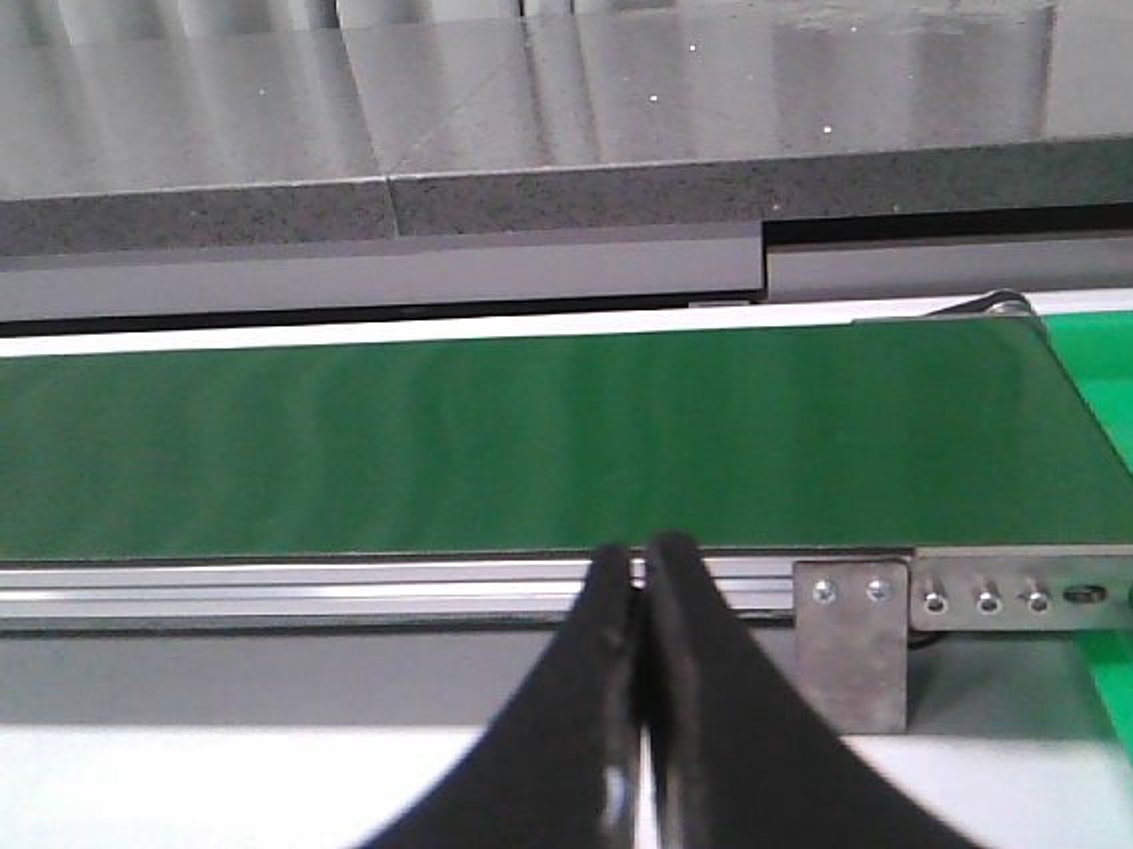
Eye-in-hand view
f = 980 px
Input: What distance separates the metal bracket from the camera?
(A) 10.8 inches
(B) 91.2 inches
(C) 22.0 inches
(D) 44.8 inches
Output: A
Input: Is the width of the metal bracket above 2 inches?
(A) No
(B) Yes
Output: A
